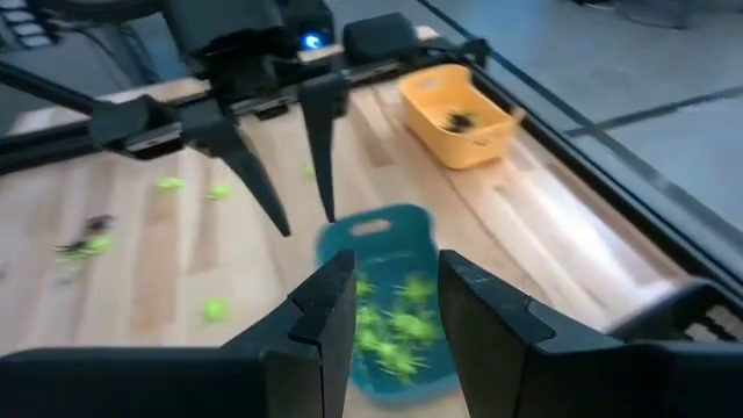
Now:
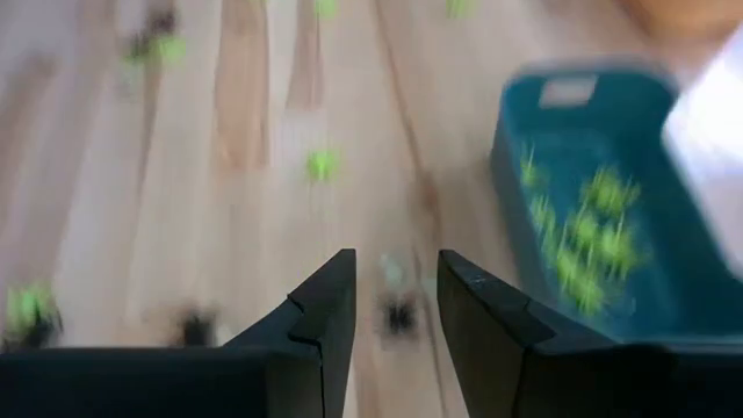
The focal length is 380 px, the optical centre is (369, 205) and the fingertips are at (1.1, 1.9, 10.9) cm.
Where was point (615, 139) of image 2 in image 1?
[414, 251]
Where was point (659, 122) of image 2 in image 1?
[428, 237]
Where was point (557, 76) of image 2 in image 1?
[354, 220]
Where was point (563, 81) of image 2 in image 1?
[361, 222]
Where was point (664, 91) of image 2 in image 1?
[424, 215]
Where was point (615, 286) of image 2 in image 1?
[422, 354]
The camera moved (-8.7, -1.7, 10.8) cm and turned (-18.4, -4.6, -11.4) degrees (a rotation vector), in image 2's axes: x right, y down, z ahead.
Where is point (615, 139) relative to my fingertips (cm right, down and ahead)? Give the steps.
In image 1: (414, 251)
Lens distortion: small
Corrected for the turn = (414, 251) rotated by (18.4, 4.6, 11.4) degrees = (448, 140)
Shift in x = 448 - 615 = -167 px
Pixels from centre = 448 - 369 = 79 px
Depth = (focal length × move right - pixels from centre × move ahead) / shift = (380 × (-8.7) - 79 × 10.8) / (-167) = (-3306 - 853.2) / (-167) = -4159.2 / (-167) = 24.9 cm
Right of the camera ≈ 16.4 cm
Down from the camera ≈ -4.4 cm
From the fingertips = (right, down, depth) - fingertips = (16.4, -4.4, 24.9) - (1.1, 1.9, 10.9) = (15.3, -6.3, 14.0) cm
Would the fingertips close on that exact spot? no
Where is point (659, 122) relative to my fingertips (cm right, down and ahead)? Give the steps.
In image 1: (428, 237)
Lens distortion: small
Corrected for the turn = (428, 237) rotated by (18.4, 4.6, 11.4) degrees = (466, 128)
Shift in x = 466 - 659 = -193 px
Pixels from centre = 466 - 369 = 97 px
Depth = (focal length × move right - pixels from centre × move ahead) / shift = (380 × (-8.7) - 97 × 10.8) / (-193) = (-3306 - 1047.6) / (-193) = -4353.6 / (-193) = 22.6 cm
Right of the camera ≈ 17.6 cm
Down from the camera ≈ -5.0 cm
From the fingertips = (right, down, depth) - fingertips = (17.6, -5.0, 22.6) - (1.1, 1.9, 10.9) = (16.5, -6.9, 11.7) cm
Would the fingertips close on that exact spot? no
